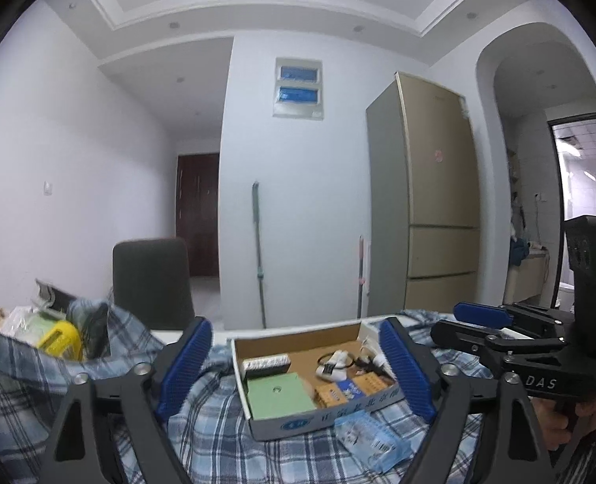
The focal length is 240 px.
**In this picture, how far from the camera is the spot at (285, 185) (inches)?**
Roughly 56.8 in from the viewpoint.

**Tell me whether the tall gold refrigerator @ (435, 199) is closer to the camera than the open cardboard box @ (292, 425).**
Nope.

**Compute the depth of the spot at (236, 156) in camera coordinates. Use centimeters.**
Close to 138.7 cm.

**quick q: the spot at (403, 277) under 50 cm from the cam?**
Nope.

